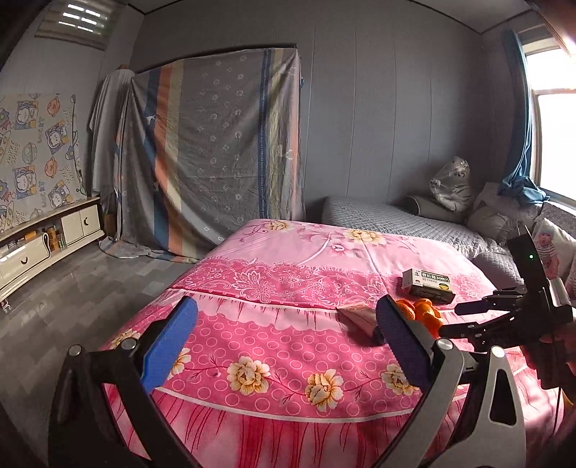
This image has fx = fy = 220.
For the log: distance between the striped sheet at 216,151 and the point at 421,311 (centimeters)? 151 centimeters
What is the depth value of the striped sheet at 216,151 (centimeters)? 142 centimeters
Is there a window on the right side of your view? Yes, there is.
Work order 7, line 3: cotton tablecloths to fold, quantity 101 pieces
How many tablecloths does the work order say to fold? 101 pieces
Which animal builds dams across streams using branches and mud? The beaver
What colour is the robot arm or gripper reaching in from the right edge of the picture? It is mostly black.
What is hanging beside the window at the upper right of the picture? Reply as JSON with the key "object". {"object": "curtain"}
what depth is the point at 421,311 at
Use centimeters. 27 centimeters
